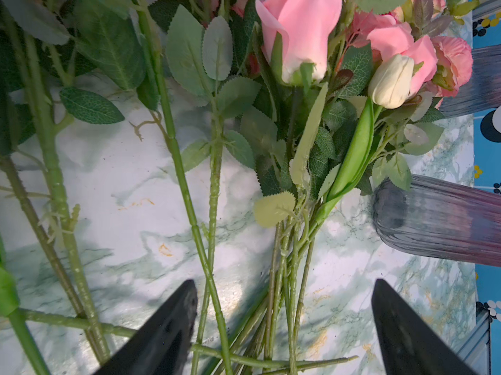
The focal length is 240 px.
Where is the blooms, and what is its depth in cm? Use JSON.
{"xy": [300, 28], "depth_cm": 15.3}
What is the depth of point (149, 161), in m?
0.184
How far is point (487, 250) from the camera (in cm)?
24.1
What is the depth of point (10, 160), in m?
0.137
